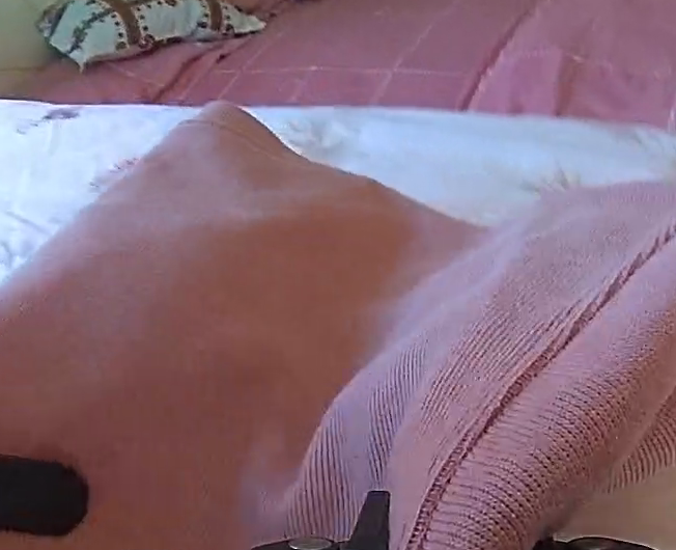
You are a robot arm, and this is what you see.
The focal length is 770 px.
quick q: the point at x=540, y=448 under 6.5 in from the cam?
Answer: yes
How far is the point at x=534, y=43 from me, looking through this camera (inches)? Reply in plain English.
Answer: The point at x=534, y=43 appears at a camera distance of 41.9 in.
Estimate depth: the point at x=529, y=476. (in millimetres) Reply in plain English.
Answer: The estimated depth of the point at x=529, y=476 from the camera is 111 mm.
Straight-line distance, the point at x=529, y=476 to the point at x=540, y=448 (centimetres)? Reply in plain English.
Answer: The straight-line distance between the point at x=529, y=476 and the point at x=540, y=448 is 0.5 cm.
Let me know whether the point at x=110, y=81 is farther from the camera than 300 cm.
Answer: no
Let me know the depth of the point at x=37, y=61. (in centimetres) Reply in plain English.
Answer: Seen from the camera, the point at x=37, y=61 lies at a depth of 148.0 cm.
